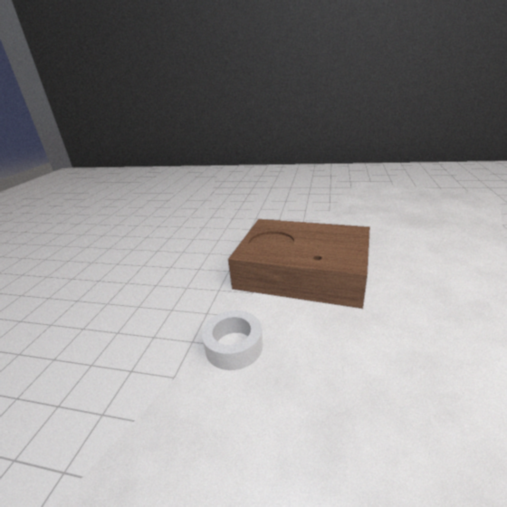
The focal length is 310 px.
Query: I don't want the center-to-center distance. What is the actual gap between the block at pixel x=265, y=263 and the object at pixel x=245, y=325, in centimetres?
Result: 5.0 cm
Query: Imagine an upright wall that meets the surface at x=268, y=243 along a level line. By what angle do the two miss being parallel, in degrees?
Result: 90°
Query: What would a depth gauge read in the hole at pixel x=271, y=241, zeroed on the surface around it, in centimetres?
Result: 0.3 cm
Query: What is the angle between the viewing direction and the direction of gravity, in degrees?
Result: 60°
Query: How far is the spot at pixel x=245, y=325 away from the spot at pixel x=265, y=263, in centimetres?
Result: 6.6 cm
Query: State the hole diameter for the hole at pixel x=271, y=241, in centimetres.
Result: 5.0 cm
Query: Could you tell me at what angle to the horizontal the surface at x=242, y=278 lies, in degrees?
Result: 90°
